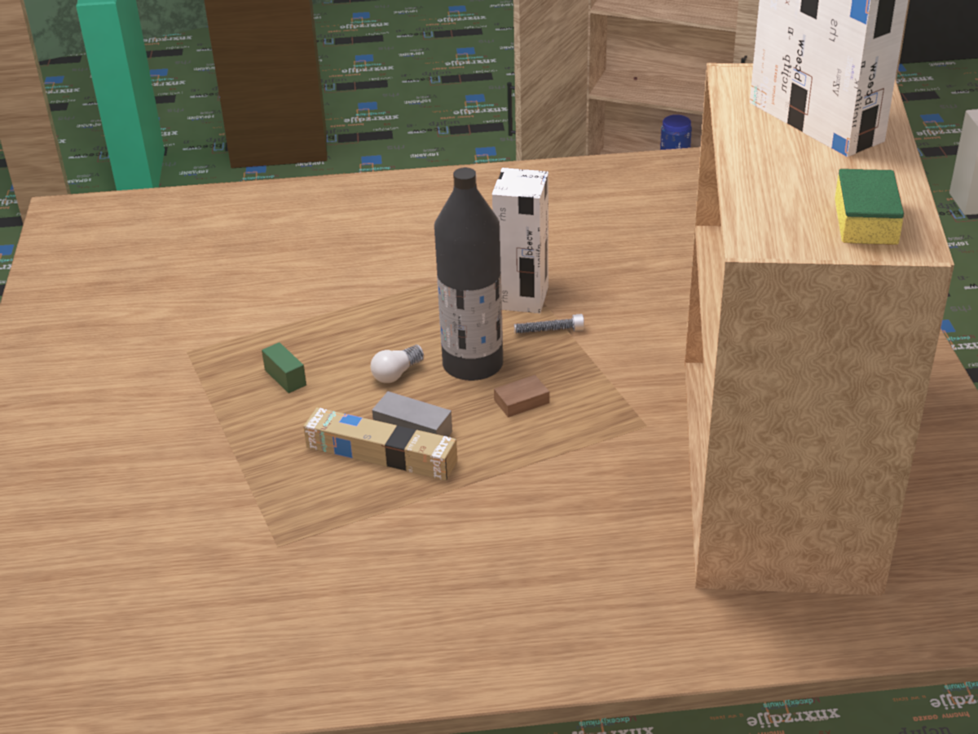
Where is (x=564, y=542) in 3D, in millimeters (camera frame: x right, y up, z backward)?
(93, -216, -1743)

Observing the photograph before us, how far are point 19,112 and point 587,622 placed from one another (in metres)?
2.395

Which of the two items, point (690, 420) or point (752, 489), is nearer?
point (752, 489)

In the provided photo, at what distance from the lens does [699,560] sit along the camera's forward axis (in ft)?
5.411

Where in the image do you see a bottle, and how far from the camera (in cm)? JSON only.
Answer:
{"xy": [469, 282], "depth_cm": 189.4}

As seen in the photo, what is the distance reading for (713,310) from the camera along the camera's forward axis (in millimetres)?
1716

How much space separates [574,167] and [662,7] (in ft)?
3.908

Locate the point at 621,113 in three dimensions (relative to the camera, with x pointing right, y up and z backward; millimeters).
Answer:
(356, 680, -3802)

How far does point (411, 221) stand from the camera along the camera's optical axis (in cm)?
233.2

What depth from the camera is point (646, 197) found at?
7.777 feet

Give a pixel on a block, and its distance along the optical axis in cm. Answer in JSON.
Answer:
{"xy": [522, 395], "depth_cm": 193.4}

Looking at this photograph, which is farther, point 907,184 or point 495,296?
point 495,296

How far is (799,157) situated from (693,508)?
474mm

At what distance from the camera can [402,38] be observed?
4475 mm

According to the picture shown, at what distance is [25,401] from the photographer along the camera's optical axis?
6.525ft

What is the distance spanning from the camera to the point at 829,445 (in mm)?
1526

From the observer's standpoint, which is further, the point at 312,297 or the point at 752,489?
the point at 312,297

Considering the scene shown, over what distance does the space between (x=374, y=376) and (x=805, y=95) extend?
73.2 cm

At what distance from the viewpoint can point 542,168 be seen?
2.455 metres
